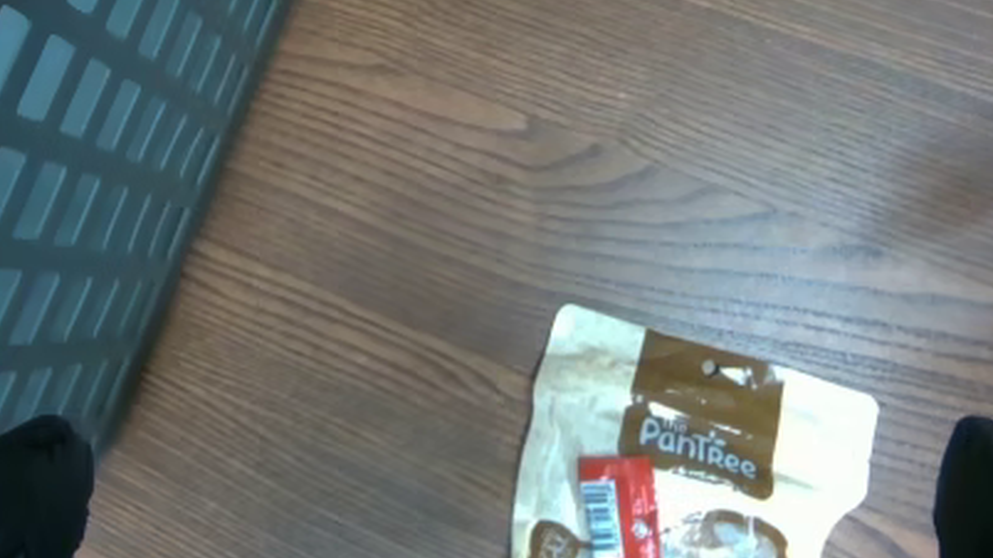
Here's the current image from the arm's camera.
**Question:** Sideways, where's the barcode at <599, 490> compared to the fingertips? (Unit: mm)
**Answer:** right by 45 millimetres

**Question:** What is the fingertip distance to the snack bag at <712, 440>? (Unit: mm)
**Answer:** approx. 301 millimetres

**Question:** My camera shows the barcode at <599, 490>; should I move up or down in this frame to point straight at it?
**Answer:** down

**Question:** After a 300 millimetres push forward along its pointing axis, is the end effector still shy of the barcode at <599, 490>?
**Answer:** no

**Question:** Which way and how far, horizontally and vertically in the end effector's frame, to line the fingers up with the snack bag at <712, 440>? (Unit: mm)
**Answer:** right by 97 millimetres, down by 196 millimetres

